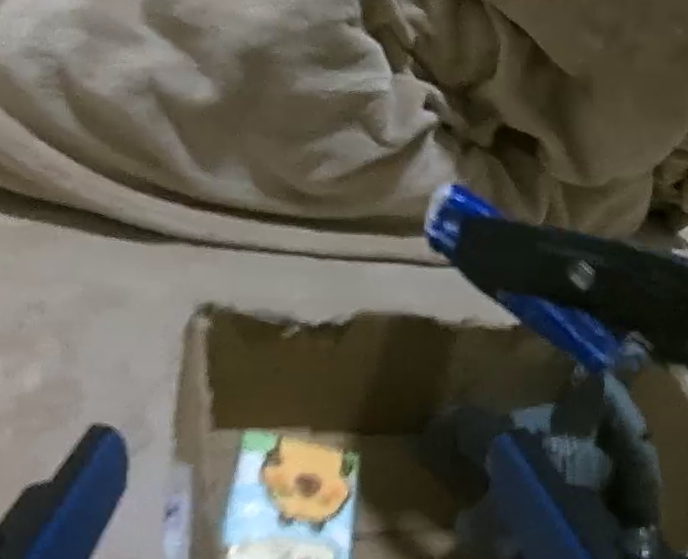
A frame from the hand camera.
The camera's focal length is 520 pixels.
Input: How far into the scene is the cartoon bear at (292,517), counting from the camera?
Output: The depth of the cartoon bear at (292,517) is 16.0 cm.
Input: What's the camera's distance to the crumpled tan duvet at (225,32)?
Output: The camera is separated from the crumpled tan duvet at (225,32) by 27.2 cm.
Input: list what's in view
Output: A cardboard box, a card with an orange cartoon animal, a shiny blue object, black and blue gripper parts, a grey object and a crumpled tan blanket.
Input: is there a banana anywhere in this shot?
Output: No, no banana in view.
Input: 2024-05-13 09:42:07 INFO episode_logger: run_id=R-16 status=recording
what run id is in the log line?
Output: The run id is R-16.
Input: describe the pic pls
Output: A gripper's black and blue parts are over an open cardboard box holding a cartoon animal card, with a shiny blue item at the right and a rumpled tan blanket behind.
